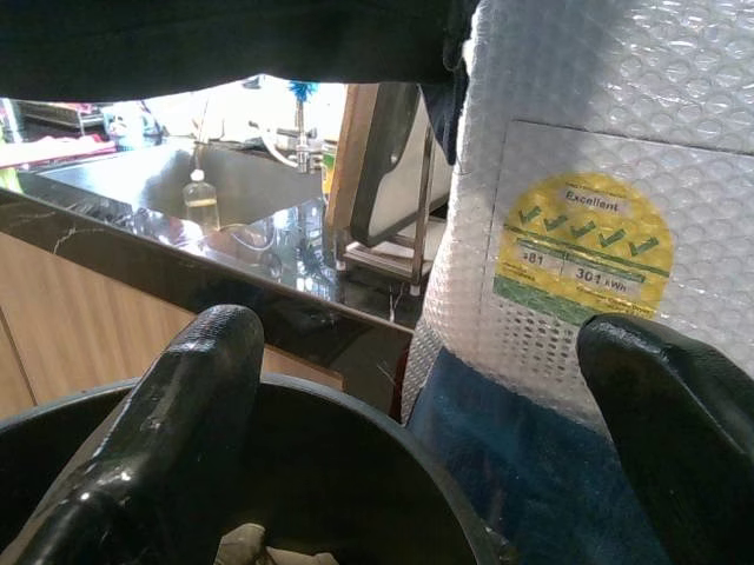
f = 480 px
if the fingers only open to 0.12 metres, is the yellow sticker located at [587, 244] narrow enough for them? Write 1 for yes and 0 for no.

1

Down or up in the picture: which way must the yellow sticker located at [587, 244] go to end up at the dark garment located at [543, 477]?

Down

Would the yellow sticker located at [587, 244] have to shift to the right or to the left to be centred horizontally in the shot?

Left

